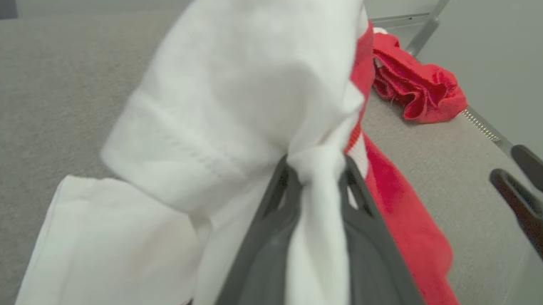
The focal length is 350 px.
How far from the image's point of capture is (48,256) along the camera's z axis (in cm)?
21.5

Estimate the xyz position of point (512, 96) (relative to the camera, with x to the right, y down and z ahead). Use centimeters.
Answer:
(74.8, -17.3, 98.0)

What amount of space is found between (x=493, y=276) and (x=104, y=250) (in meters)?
0.33

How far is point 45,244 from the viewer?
0.22 metres

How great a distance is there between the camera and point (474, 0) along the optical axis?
1.01 meters

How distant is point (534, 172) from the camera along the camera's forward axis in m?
0.20

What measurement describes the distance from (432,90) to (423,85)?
0.02m

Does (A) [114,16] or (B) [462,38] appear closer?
(A) [114,16]

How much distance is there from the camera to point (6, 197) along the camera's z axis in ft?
0.76

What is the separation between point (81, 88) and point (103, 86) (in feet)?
0.05

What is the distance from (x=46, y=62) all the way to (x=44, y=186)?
0.13 meters

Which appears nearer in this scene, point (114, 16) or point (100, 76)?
point (100, 76)

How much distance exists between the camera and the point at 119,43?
0.36 m

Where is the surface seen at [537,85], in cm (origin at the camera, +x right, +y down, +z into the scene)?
(78.2, -19.6, 91.3)

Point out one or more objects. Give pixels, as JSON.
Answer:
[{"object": "garment", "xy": [254, 74]}]

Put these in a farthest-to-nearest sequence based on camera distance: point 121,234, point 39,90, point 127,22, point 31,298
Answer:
point 127,22 → point 39,90 → point 121,234 → point 31,298

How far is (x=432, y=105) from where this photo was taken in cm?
42.5

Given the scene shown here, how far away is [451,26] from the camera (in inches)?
43.35
